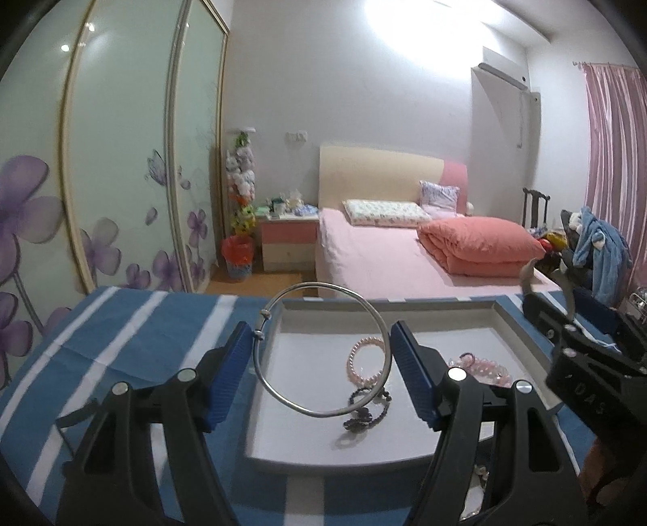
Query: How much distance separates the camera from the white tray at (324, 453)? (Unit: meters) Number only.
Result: 0.157
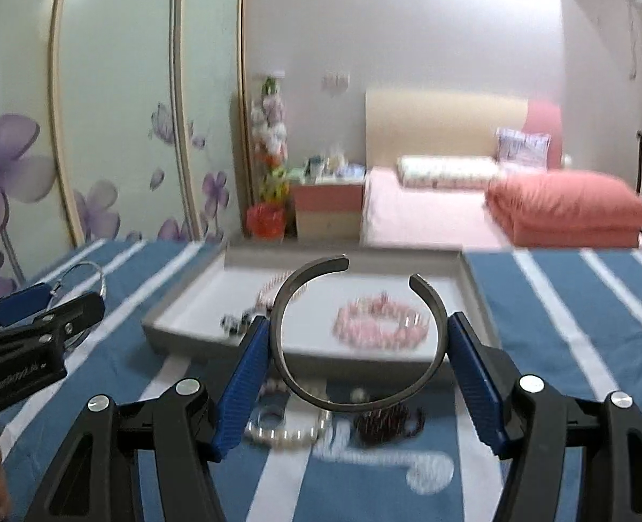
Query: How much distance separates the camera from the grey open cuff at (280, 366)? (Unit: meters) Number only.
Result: 0.120
